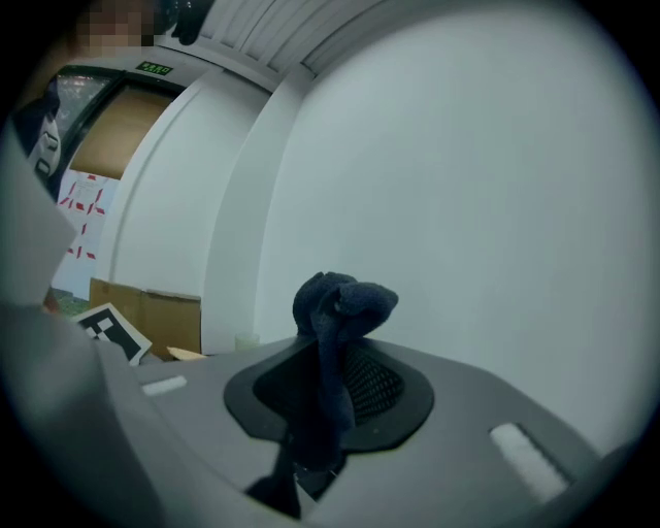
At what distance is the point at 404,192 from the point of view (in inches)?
9.07

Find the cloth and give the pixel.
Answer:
[340,310]

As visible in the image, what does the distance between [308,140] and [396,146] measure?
1.463 feet

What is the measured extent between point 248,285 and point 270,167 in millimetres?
564

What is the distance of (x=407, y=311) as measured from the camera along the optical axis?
0.203 meters

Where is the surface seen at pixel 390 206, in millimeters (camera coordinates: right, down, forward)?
(98, -93, 245)

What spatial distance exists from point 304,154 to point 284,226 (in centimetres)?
30.1

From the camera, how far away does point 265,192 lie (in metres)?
0.647

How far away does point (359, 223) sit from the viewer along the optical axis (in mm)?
286

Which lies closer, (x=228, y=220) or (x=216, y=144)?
(x=228, y=220)

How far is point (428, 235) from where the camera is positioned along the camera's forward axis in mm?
197

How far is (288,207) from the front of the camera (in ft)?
1.702

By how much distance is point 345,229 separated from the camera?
12.07 inches

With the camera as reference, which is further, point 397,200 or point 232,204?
point 232,204

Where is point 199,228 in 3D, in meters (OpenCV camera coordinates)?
(-0.719, -0.181, 0.688)

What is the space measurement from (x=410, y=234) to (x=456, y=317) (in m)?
0.129

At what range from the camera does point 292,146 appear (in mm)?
655

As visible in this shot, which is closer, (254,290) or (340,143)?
(340,143)
